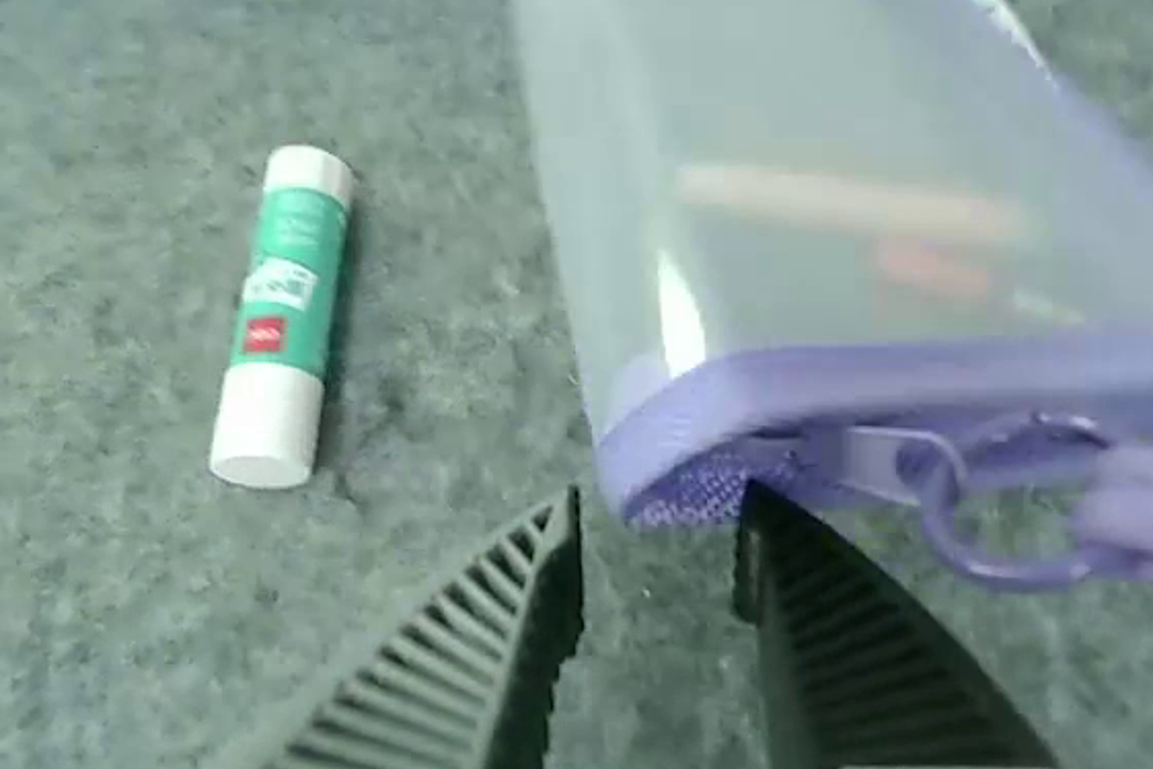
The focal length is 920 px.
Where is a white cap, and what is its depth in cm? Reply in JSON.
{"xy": [268, 424], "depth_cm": 19.1}
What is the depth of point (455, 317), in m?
0.219
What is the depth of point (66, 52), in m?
0.271
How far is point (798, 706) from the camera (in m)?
0.084
